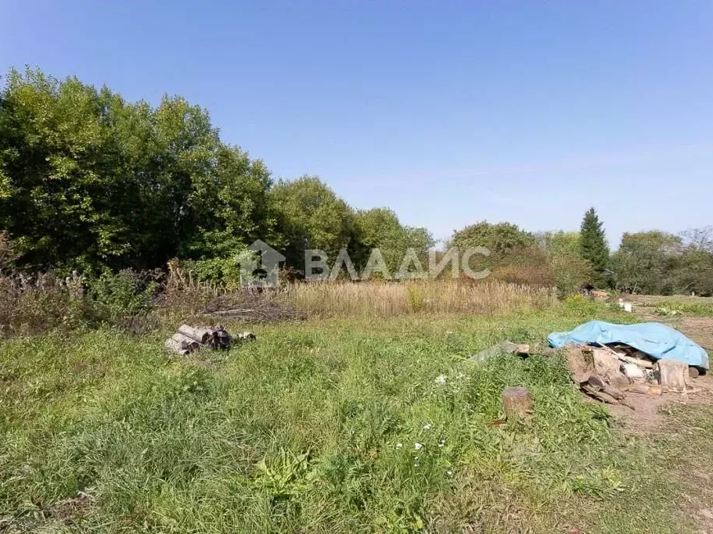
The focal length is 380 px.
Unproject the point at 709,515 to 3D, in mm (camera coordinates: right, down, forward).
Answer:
(1965, 1385, 2104)

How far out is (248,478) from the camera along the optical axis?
2241 mm

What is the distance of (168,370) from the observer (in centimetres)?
413

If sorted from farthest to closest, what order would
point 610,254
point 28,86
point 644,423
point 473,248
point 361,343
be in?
point 610,254
point 473,248
point 28,86
point 361,343
point 644,423

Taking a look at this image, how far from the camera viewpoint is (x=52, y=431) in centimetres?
282

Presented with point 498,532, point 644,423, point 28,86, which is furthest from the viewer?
point 28,86

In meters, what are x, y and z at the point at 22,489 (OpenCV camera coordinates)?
(-1.92, 1.27, 2.22)

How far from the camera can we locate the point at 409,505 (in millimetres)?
2029

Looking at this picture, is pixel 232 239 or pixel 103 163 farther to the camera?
pixel 232 239

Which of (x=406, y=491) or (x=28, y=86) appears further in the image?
(x=28, y=86)

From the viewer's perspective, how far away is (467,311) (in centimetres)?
1005

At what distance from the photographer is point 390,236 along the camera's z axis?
63.3 ft

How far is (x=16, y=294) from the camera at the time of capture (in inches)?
228

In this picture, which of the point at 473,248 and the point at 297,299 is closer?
the point at 297,299

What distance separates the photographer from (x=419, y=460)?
90.2 inches

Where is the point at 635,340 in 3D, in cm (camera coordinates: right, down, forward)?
(343, 91, 467)

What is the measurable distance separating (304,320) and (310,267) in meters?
7.35

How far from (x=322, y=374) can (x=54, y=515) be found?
7.63 feet

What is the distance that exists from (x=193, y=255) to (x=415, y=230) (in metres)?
12.0

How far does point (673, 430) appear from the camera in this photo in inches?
122

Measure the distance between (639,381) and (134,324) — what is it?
7.28 metres

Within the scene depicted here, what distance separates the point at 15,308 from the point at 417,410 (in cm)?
595

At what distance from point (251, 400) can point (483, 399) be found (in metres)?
1.92
